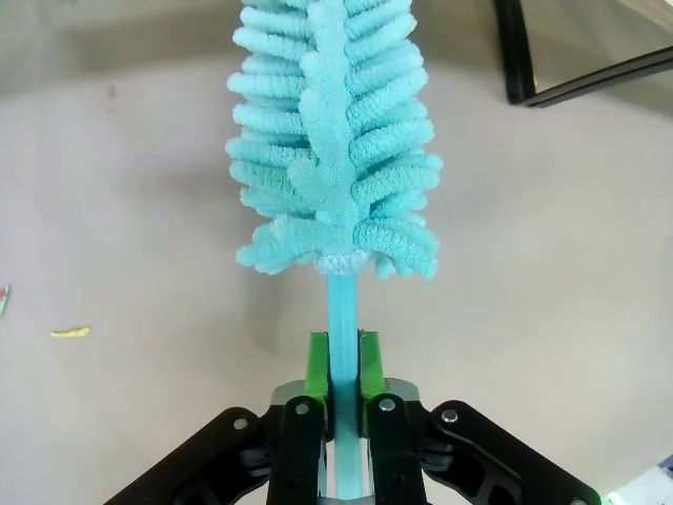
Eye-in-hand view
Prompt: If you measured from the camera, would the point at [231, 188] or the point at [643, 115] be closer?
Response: point at [231, 188]

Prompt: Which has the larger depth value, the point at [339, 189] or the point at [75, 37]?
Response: point at [75, 37]

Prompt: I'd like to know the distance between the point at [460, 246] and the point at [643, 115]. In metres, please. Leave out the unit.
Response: 0.237

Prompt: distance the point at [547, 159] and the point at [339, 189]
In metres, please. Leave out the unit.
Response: 0.205

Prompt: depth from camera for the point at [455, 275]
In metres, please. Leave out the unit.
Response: 0.240

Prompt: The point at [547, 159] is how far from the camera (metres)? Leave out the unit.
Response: 0.240

